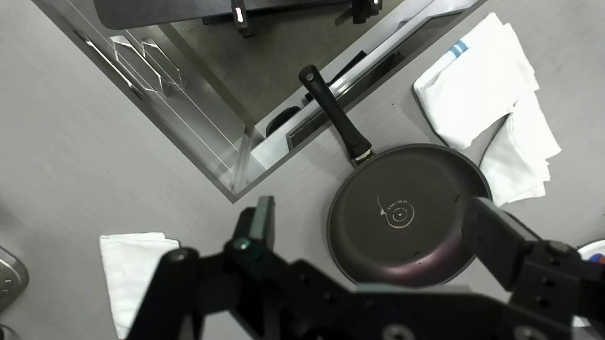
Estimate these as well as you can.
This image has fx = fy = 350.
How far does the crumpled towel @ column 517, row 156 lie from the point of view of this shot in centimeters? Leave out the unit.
62.5
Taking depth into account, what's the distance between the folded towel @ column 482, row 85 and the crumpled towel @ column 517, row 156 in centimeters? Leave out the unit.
14.2
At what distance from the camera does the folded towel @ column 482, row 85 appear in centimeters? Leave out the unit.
61.4
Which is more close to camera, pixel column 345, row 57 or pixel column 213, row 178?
pixel column 213, row 178
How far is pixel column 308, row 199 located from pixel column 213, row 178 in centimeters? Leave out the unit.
18.9
